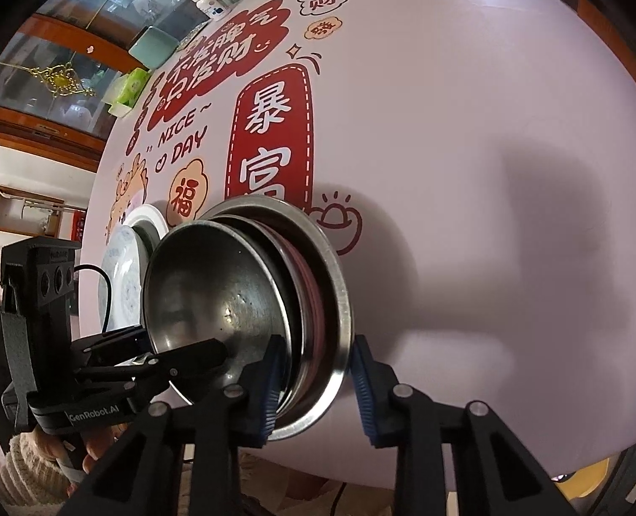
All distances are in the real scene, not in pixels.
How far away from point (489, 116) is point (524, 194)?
6.5 cm

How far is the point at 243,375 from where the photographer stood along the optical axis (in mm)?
85

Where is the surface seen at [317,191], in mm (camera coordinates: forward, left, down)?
(187, 0, -49)

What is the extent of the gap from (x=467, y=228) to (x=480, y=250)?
0.63 inches

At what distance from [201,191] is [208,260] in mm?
138

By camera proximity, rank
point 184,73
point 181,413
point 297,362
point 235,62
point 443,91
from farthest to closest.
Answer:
point 184,73
point 235,62
point 443,91
point 297,362
point 181,413

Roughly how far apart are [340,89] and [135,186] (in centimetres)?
35.8

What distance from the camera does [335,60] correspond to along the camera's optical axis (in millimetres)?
203

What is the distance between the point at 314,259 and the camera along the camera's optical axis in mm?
125

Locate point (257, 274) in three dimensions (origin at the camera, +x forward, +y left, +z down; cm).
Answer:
(14.3, 3.4, 0.9)

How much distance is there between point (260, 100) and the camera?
0.771ft

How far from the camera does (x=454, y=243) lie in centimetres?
14.2

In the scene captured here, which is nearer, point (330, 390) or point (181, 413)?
point (181, 413)

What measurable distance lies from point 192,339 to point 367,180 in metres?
0.163

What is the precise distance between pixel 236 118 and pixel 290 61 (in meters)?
0.092

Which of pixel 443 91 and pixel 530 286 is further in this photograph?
pixel 443 91

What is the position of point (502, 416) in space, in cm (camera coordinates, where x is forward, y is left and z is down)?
(10.8, -11.8, 9.8)

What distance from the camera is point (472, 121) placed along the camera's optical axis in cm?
14.3

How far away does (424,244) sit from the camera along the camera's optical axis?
0.150 meters

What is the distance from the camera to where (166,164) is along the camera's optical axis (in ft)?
0.981

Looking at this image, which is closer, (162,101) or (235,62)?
(235,62)

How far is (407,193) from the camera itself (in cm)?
15.9

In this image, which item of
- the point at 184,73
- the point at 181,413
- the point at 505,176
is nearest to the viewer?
the point at 181,413
